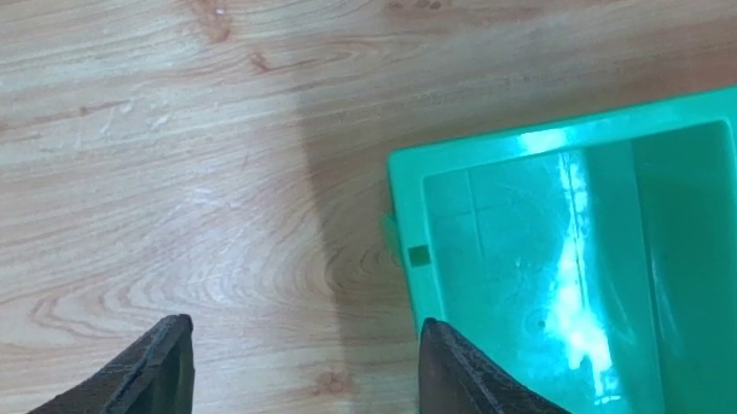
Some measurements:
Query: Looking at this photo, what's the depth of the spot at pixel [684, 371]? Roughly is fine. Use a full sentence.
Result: The scene depth at the spot at pixel [684, 371] is 33 centimetres.
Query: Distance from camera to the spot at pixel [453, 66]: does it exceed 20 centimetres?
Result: yes
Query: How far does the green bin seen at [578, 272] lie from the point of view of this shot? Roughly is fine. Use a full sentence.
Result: The green bin seen at [578, 272] appears at a camera distance of 35 centimetres.
